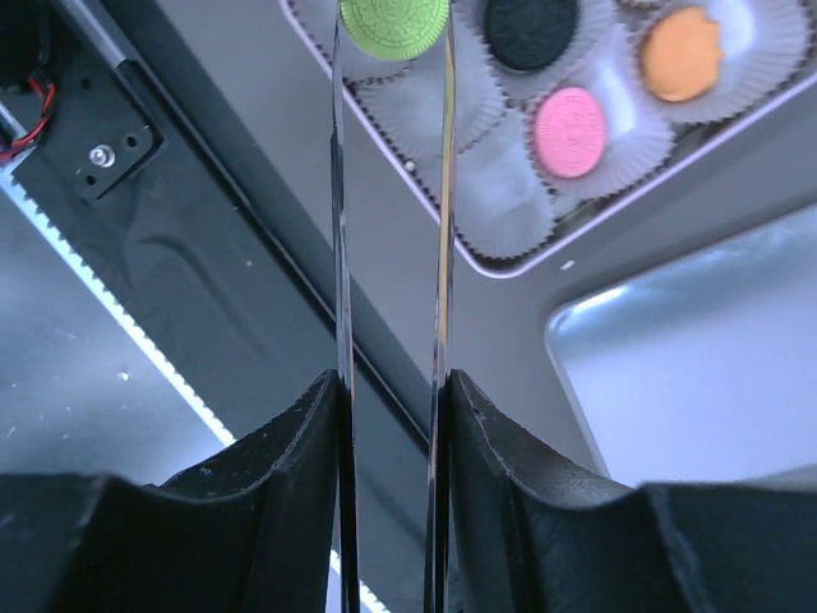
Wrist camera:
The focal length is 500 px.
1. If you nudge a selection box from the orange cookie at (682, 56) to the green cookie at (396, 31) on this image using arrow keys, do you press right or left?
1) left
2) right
1)
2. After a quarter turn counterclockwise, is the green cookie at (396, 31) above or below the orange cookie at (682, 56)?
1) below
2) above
1)
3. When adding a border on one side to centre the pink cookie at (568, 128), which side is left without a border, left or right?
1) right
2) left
2)
